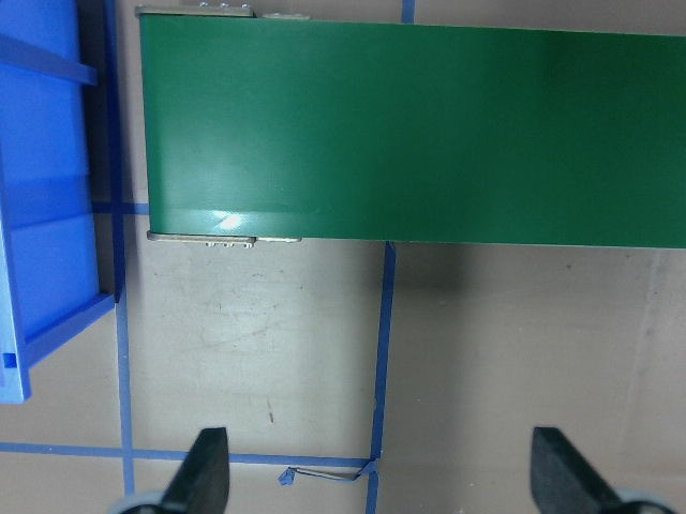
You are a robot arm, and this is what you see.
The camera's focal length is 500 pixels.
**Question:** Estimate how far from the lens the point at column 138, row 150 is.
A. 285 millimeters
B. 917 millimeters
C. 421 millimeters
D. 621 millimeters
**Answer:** C

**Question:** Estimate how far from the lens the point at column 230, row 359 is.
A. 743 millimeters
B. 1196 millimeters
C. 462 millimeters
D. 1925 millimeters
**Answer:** C

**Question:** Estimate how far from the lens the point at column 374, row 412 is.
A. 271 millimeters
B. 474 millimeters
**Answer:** B

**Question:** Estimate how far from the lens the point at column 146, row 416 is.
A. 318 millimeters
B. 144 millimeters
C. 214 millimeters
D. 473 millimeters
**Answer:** D

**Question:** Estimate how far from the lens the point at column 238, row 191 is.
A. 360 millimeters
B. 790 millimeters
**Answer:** A

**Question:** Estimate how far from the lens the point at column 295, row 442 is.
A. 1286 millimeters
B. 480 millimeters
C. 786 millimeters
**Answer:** B

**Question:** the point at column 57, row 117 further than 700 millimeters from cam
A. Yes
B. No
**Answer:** B

